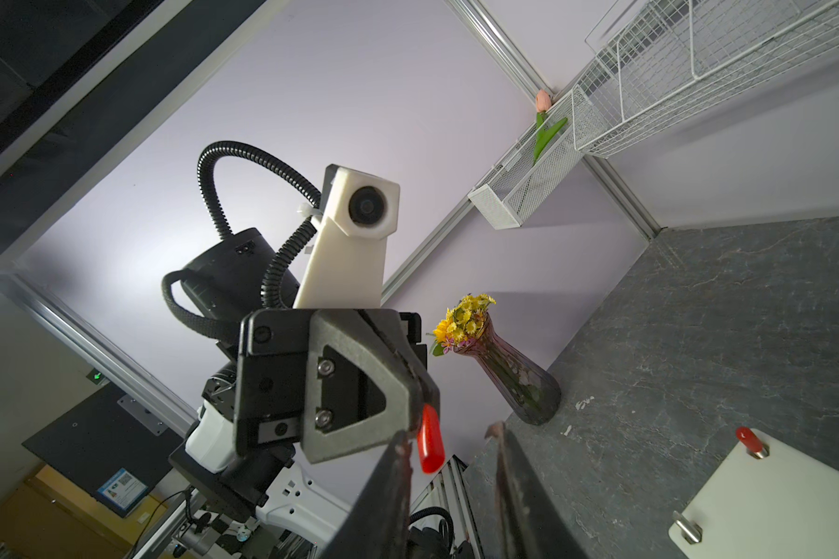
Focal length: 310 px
[request] Along the approach axis only, how far from the fingertips to the red screw protection sleeve at x=430, y=438? Use cm.
[reply] 0.7 centimetres
[request] What lateral offset separates the red screw protection sleeve at x=430, y=438 from the gripper's fingertips? Use cm.
[reply] Left by 0.7 centimetres
